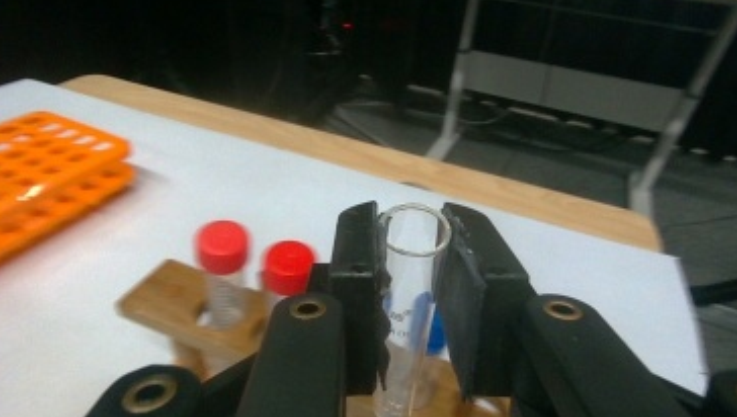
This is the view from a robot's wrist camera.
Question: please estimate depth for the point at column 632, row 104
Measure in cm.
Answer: 149.9 centimeters.

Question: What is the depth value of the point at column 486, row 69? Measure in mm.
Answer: 1635 millimeters.

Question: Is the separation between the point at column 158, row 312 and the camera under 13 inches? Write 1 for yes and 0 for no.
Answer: 1

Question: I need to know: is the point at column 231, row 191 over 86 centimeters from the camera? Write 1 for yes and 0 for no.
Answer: 0

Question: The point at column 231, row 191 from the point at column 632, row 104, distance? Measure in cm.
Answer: 152.8 centimeters.

